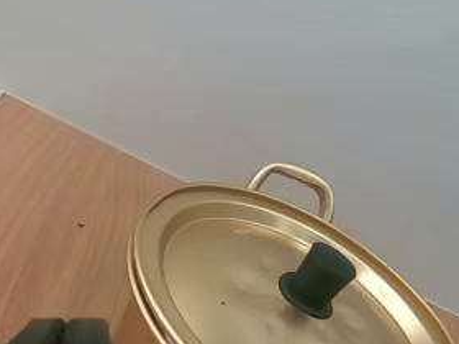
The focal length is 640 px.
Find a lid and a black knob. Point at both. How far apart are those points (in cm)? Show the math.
Lid: pixel (290, 323), depth ≈ 26.7 cm
Black knob: pixel (327, 271), depth ≈ 27.1 cm
Difference in the image plane ≈ 2.7 cm
Depth difference = 27.1 - 26.7 = 0.4 cm
Straight-line distance = √(difference in the image plane² + depth difference²) = √(2.7² + 0.4²) = 2.7 cm
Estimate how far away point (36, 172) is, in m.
0.422
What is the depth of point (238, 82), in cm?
45.4
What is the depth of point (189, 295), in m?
0.263
